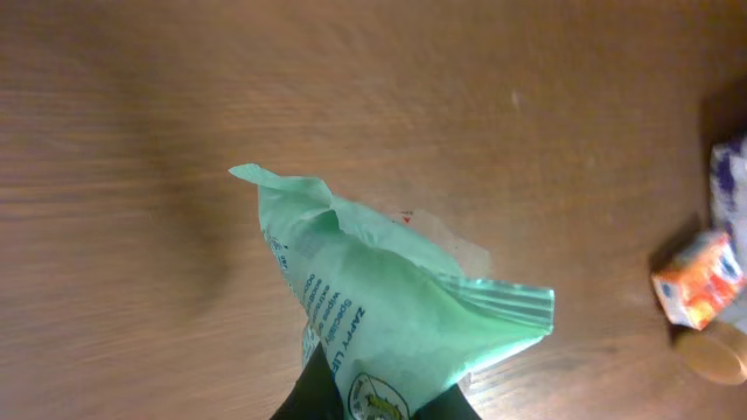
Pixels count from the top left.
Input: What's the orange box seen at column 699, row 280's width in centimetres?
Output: 7.5
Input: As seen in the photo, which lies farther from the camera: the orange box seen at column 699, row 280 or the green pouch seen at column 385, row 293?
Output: orange box
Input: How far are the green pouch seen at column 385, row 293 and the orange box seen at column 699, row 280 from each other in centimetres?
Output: 35.8
